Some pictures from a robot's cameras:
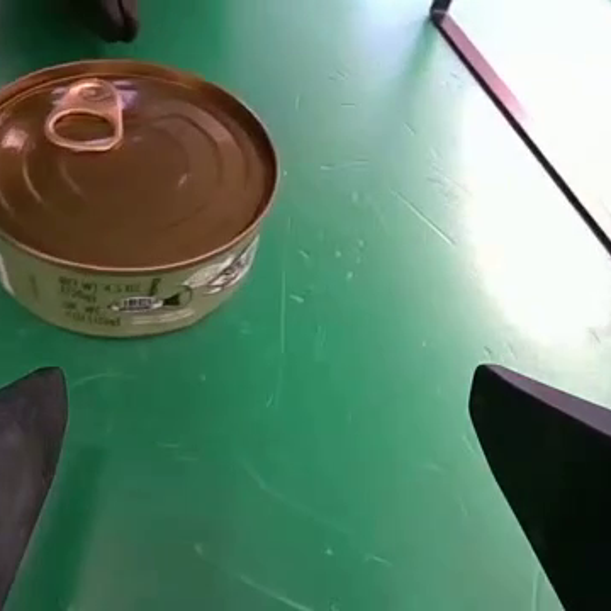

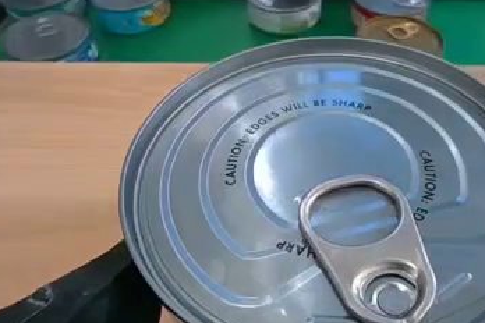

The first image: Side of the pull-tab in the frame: left.
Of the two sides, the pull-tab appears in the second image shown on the right.
